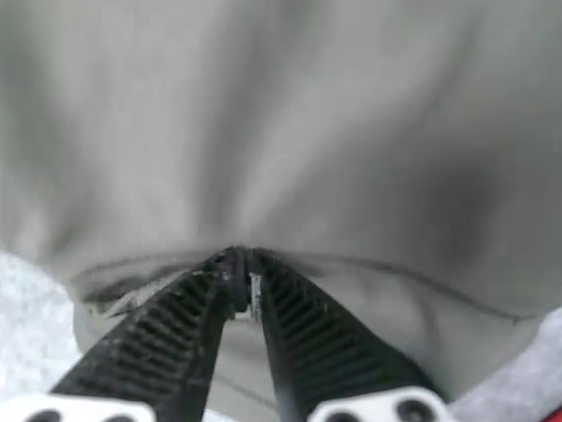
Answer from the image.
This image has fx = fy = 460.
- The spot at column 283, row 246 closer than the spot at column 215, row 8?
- No.
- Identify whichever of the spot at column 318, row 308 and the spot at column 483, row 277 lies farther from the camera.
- The spot at column 483, row 277.
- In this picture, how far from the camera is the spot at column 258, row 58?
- 0.106 m.
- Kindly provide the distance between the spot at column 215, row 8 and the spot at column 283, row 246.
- 0.066 m.
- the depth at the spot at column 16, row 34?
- 0.106 m.
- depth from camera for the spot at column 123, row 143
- 0.121 m.
